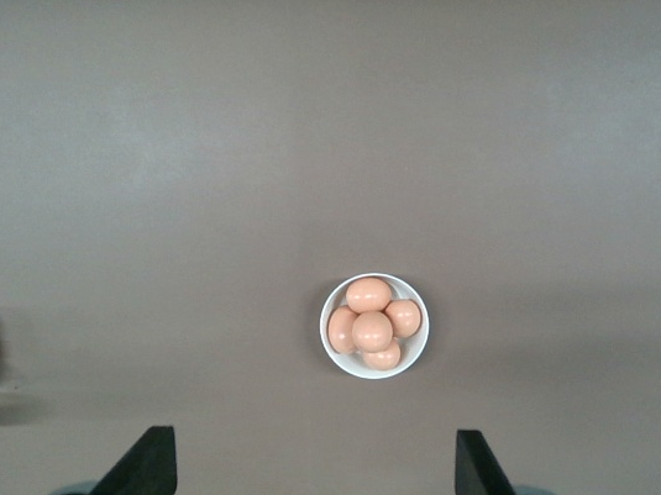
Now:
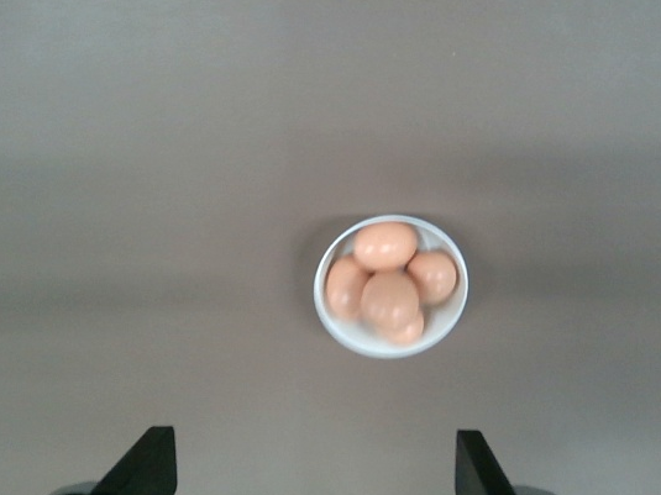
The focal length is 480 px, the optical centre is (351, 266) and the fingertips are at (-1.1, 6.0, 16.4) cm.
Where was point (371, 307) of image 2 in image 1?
[358, 337]
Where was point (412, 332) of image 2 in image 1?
[391, 358]
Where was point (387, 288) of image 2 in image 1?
[369, 321]
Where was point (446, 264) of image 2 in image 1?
[413, 308]
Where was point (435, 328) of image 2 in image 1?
[408, 357]
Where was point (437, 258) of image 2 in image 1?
[406, 304]
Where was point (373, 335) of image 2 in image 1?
[363, 362]
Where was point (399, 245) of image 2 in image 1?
[378, 294]
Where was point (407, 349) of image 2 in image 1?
[389, 372]
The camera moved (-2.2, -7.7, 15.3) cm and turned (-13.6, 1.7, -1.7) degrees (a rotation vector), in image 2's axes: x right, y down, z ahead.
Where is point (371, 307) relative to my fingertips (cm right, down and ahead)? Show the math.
Match in image 1: (358, 337)
Lens distortion: small
With the camera's turn undone = (358, 337) rotated by (13.6, -1.7, 1.7) degrees = (343, 222)
Shift in y = 222 - 307 = -85 px
Pixels from centre = 222 - 266 = -44 px
Depth = (focal length · move down - pixels from centre · move ahead) / shift = (480 · (-7.7) - (-44) · 15.3) / (-85) = (-3696 - (-673.2)) / (-85) = -3022.8 / (-85) = 35.6 cm
Right of the camera = (x - centre x) · depth / focal length = (371 - 351) · 35.6 / 480 = 1.5 cm
Down from the camera = (y - centre y) · depth / focal length = (307 - 266) · 35.6 / 480 = 3.0 cm
From the fingertips = (right, down, depth) - fingertips = (1.5, 3.0, 35.6) - (-1.1, 6.0, 16.4) = (2.6, -3.0, 19.2) cm
Between the fingers? no
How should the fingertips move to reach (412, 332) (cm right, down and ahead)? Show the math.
Match in image 1: (391, 358)
Lens distortion: small
With the camera's turn undone = (391, 358) rotated by (13.6, -1.7, 1.7) degrees = (375, 244)
Shift in y = 244 - 332 = -88 px
Pixels from centre = 244 - 266 = -22 px
Depth = (focal length · move down - pixels from centre · move ahead) / shift = (480 · (-7.7) - (-22) · 15.3) / (-88) = (-3696 - (-336.6)) / (-88) = -3359.4 / (-88) = 38.2 cm
Right of the camera = (x - centre x) · depth / focal length = (412 - 351) · 38.2 / 480 = 4.9 cm
Down from the camera = (y - centre y) · depth / focal length = (332 - 266) · 38.2 / 480 = 5.3 cm
From the fingertips = (right, down, depth) - fingertips = (4.9, 5.3, 38.2) - (-1.1, 6.0, 16.4) = (6.0, -0.7, 21.8) cm
Between the fingers? no
